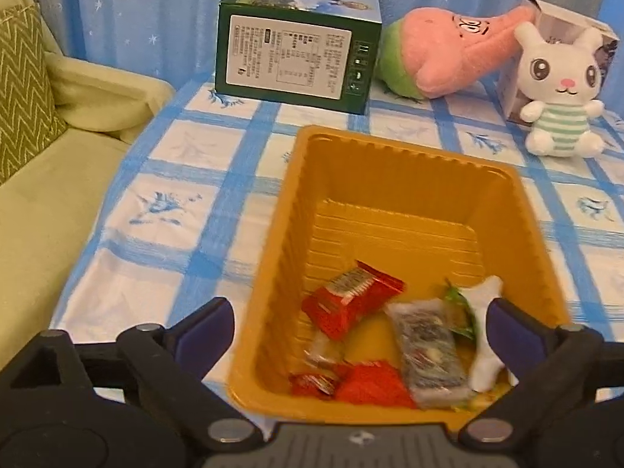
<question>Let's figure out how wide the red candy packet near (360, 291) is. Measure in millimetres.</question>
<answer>roughly 35mm</answer>
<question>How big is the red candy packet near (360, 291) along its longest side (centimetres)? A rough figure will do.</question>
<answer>I'd put the red candy packet near (360, 291) at 6cm.</answer>
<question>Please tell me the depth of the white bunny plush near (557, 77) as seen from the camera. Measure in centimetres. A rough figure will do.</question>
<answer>It's 53cm away.</answer>
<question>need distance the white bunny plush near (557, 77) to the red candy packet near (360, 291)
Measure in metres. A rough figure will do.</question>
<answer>Around 0.41m.</answer>
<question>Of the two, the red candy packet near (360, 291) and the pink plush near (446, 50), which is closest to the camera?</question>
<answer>The nearer one is the red candy packet.</answer>
